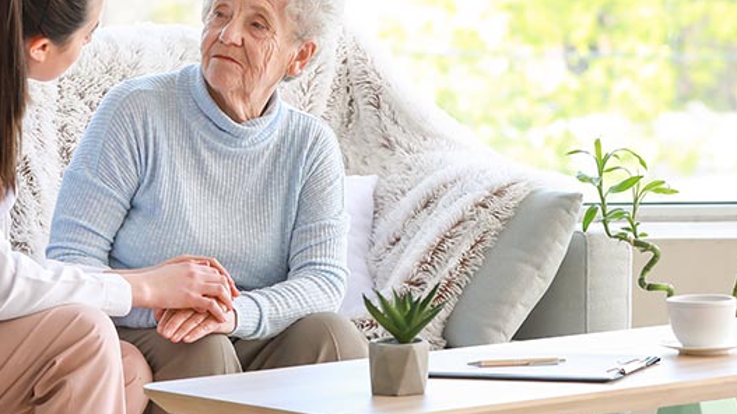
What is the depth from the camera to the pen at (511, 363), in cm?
472.0
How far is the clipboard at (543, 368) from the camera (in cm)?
458.7
